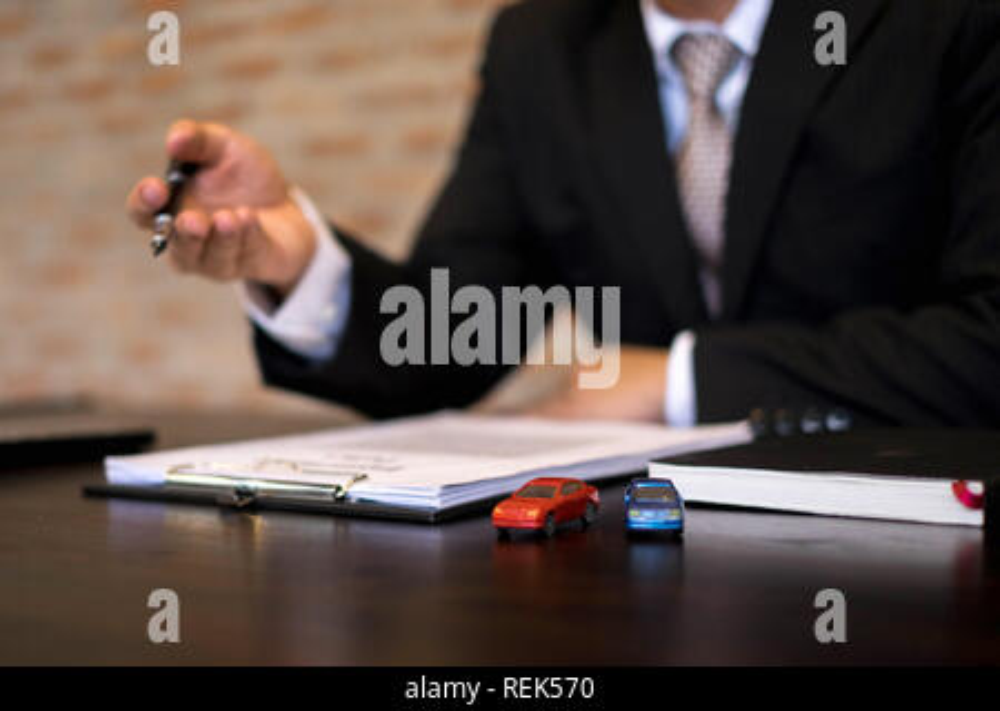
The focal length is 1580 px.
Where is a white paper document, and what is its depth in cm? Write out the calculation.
Location: (434, 456)
Edges: (110, 469), (750, 438)
Size in pixels = sqrt((750 - 110)^2 + (469 - 438)^2) = 641 px
Physical size ≈ 33.1 cm
Depth = focal length * physical size / size in pixels = 1580 * 33.1 / 641 = 81.6 cm
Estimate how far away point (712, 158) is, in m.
1.18
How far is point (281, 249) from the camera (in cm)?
104.2
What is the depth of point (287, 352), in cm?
111.4
